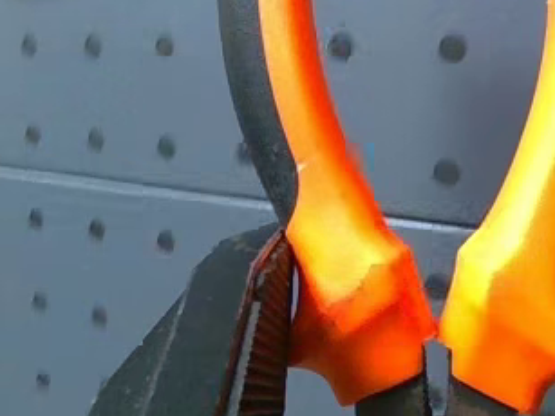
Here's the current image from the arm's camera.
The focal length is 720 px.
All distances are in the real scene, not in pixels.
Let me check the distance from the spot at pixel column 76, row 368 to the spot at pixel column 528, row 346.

Around 16.6 cm.

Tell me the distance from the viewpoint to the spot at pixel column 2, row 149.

Around 22.4 cm.

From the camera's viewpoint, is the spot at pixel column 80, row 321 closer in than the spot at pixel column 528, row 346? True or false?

False.

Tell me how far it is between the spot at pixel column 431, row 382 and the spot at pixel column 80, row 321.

Around 14.8 cm.

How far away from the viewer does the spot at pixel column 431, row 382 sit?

Around 9.0 cm.

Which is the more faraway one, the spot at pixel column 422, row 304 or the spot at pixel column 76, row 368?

The spot at pixel column 76, row 368.

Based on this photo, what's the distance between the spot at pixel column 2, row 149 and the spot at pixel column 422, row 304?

Around 17.1 cm.

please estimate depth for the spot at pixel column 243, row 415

Around 6.9 cm.

